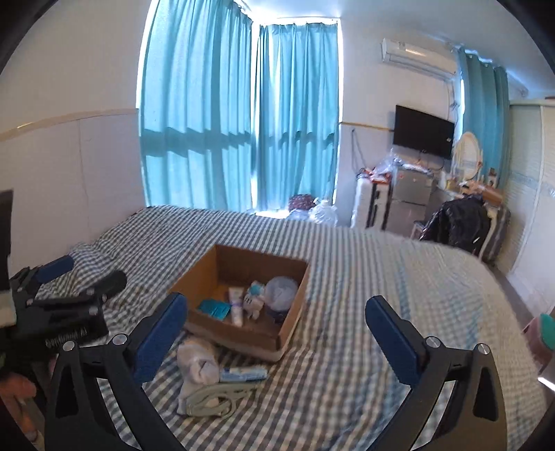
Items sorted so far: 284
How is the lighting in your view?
Daylight glows through the curtains, leaving the nearer parts of the room somewhat dimmer.
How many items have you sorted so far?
284 items
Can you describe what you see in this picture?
Between my two dark gripper fingers is a bed with a patterned cover, holding an open brown box of assorted items with a few more things in front of it, in a room with turquoise curtains, a screen and a wall-mounted air conditioner.
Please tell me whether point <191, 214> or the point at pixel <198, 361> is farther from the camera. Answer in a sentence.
Point <191, 214> sits farther back.
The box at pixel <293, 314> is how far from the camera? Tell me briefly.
Roughly 0.335 m.
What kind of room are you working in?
A bedroom
